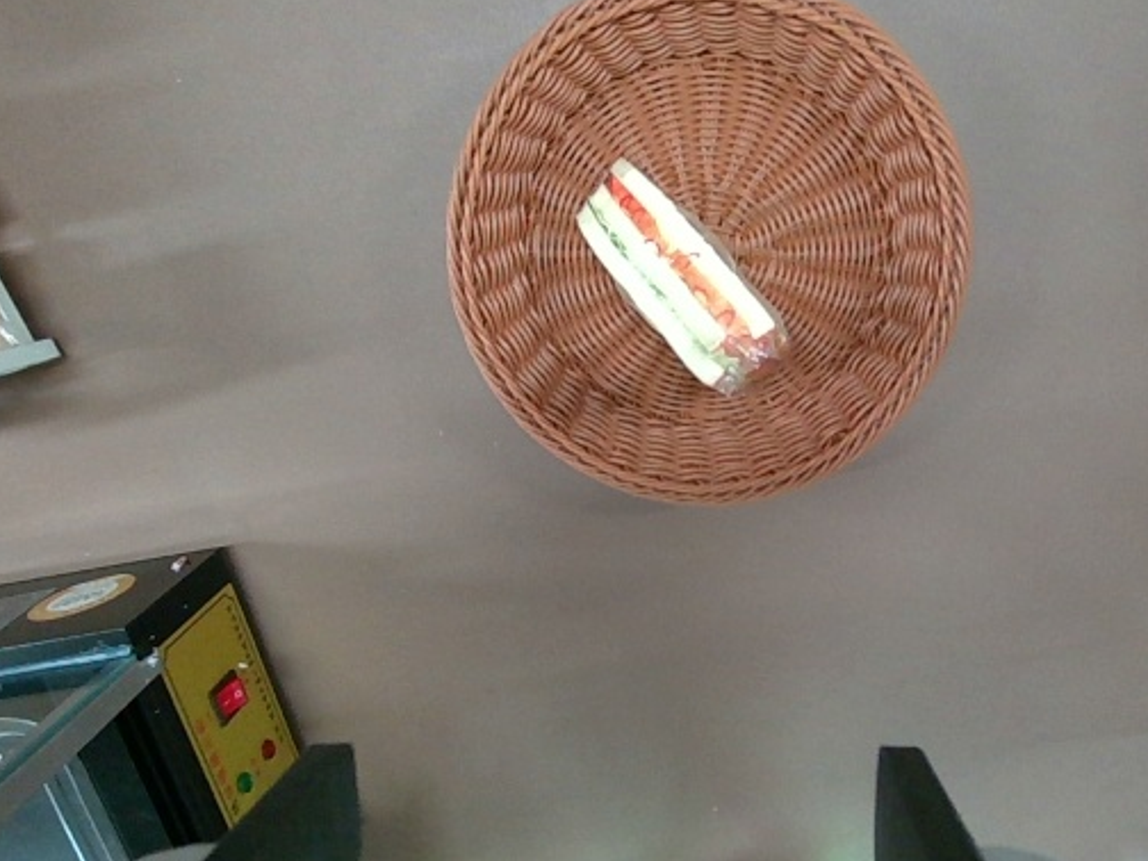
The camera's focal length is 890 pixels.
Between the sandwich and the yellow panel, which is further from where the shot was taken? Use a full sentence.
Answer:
Of the yellow panel and the sandwich, the one with the larger depth is the yellow panel.
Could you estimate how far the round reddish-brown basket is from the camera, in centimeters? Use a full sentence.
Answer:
In this image, the depth of the round reddish-brown basket is roughly 53.9 centimetres.
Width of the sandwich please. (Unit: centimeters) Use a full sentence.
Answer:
A grasp on the sandwich requires a jaw opening of about 5.2 centimetres.
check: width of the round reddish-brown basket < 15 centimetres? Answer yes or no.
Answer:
No
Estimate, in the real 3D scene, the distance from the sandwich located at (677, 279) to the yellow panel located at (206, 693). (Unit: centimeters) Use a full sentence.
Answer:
The Euclidean distance from the sandwich to the yellow panel measures 39.6 centimetres.
